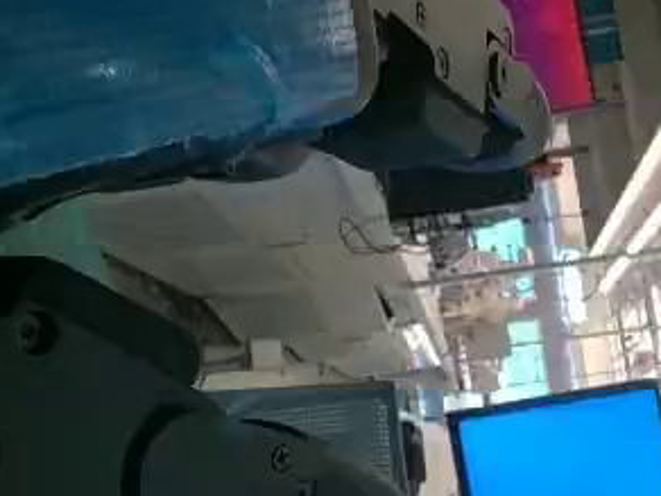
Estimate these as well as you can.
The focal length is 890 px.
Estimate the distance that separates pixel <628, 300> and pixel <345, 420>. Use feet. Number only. 16.4
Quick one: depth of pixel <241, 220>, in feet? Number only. 7.1
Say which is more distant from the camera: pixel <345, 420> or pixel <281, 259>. pixel <281, 259>
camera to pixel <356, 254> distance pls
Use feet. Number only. 8.4
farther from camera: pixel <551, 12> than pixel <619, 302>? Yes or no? No
